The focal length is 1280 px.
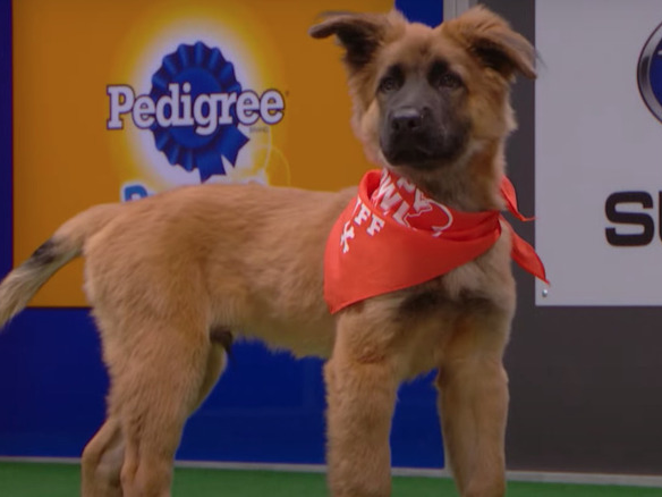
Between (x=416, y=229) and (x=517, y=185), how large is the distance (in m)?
2.25

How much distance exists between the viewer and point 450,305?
14.2 feet

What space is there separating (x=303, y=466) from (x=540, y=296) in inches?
62.2

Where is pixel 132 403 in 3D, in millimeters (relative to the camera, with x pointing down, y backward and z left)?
(588, -4862, 756)

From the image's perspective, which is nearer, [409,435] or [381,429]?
[381,429]

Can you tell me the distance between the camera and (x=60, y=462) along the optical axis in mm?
7266

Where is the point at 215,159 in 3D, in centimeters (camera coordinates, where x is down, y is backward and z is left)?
(-49, -710, 64)

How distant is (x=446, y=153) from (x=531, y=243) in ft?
7.96

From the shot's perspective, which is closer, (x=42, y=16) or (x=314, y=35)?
(x=314, y=35)

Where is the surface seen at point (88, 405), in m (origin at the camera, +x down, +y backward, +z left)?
(0.89, -7.24, 1.37)

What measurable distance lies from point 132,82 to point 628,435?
10.8ft

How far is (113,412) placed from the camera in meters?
5.17

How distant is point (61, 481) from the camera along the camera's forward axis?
21.7 feet

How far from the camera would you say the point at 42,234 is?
7.33 metres

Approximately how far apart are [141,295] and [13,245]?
105 inches

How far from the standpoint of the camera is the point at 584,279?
643 cm

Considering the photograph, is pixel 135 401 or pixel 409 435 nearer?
pixel 135 401

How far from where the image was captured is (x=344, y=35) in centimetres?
442

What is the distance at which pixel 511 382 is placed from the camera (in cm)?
654

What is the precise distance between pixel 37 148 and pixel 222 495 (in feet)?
7.86

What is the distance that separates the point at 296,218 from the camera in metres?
5.08
